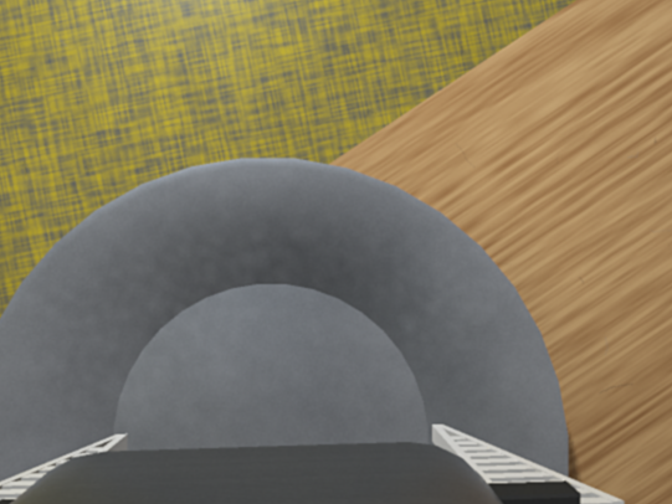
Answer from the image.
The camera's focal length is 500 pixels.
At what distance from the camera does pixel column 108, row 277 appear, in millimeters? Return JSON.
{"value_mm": 166}
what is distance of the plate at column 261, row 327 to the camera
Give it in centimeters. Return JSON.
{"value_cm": 17.8}
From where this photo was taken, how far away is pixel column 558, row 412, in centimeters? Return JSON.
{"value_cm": 16.6}
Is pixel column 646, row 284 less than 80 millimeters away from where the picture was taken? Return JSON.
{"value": false}
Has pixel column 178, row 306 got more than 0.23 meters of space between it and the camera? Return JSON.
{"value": false}
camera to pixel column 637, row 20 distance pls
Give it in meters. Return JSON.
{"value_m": 0.188}
